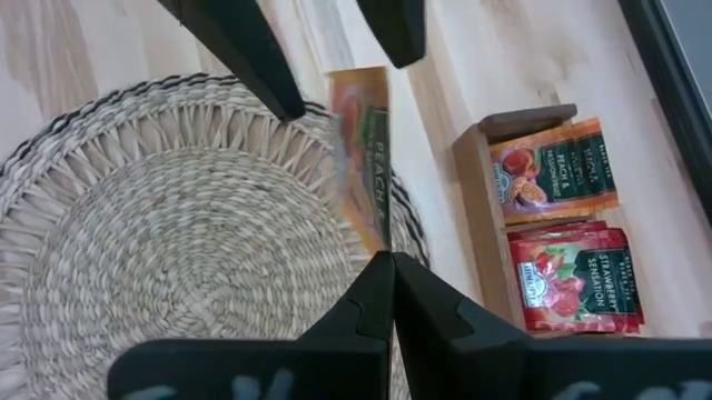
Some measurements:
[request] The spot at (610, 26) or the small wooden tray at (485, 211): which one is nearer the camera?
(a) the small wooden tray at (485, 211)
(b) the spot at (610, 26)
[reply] (a) the small wooden tray at (485, 211)
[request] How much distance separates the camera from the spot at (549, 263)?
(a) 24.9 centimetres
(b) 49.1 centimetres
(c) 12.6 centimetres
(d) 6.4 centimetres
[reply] (a) 24.9 centimetres
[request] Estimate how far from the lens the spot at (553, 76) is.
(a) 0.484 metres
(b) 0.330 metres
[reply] (b) 0.330 metres
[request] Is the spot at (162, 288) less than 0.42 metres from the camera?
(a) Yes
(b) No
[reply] (a) Yes
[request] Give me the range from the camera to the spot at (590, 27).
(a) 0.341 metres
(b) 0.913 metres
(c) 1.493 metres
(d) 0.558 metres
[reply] (a) 0.341 metres
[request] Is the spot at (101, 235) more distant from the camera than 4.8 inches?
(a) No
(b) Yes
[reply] (b) Yes
